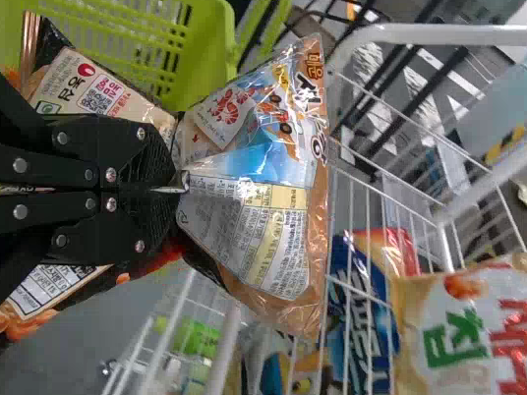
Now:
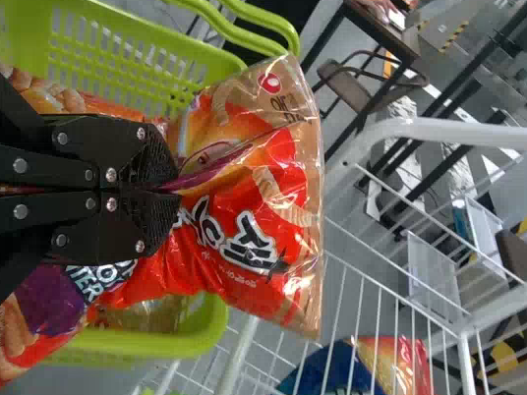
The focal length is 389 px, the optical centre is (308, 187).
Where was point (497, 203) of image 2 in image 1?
[464, 138]
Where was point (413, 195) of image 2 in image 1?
[384, 137]
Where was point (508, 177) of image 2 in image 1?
[472, 113]
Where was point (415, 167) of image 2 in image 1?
[384, 111]
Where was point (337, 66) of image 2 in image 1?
[301, 11]
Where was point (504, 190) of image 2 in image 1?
[469, 124]
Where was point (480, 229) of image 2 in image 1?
[450, 165]
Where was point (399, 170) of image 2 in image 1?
[369, 115]
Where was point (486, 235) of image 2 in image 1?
[455, 167]
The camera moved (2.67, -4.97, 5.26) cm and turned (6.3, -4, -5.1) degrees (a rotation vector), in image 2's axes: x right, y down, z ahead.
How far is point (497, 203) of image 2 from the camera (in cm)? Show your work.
In image 1: (464, 138)
Lens distortion: small
Corrected for the turn = (464, 138) rotated by (-6.3, 4, 5.1) degrees = (497, 196)
Shift in y = 196 − 203 = -7 px, too small to triangulate
Estimated depth ≈ 241.6 cm
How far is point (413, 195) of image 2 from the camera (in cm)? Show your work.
In image 1: (384, 137)
Lens distortion: small
Corrected for the turn = (384, 137) rotated by (-6.3, 4, 5.1) degrees = (414, 188)
Shift in y = 188 − 195 = -7 px, too small to triangulate
Estimated depth ≈ 242.7 cm
